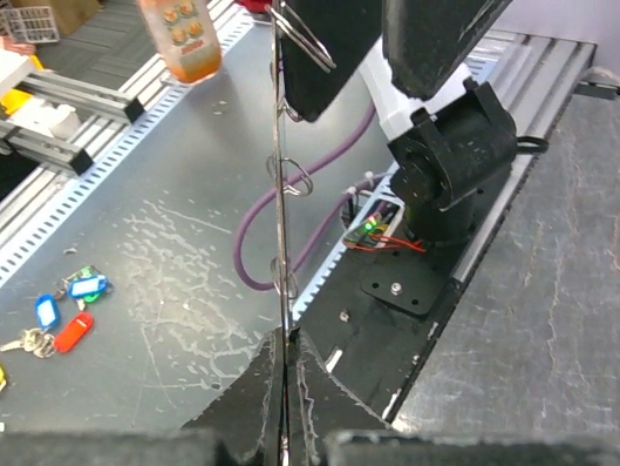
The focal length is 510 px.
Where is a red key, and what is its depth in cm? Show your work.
Pixel: (69, 335)
Opposite edges: (56, 349), (91, 314)
Size in the image = sqrt((91 - 56)^2 + (349 - 314)^2) = 49 px
True size ≈ 4.9 cm
Distance = focal length * true size / size in the image = 510 * 4.9 / 49 = 51.0 cm
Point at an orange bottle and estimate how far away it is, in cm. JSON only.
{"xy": [190, 32], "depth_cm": 65.5}
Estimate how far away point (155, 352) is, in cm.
49.3
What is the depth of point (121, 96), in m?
0.703
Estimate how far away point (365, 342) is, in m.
0.447
